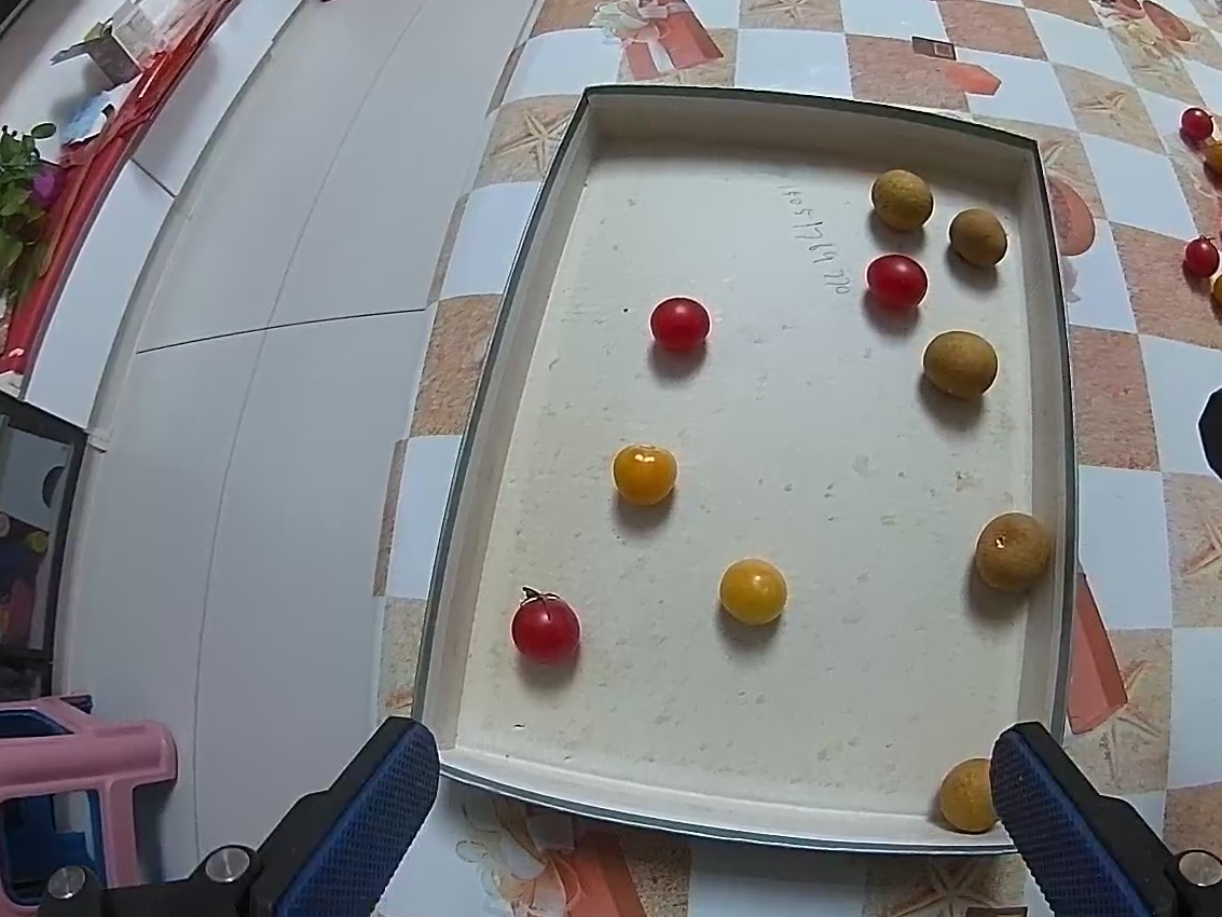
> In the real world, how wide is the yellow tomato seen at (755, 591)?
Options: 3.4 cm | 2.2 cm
2.2 cm
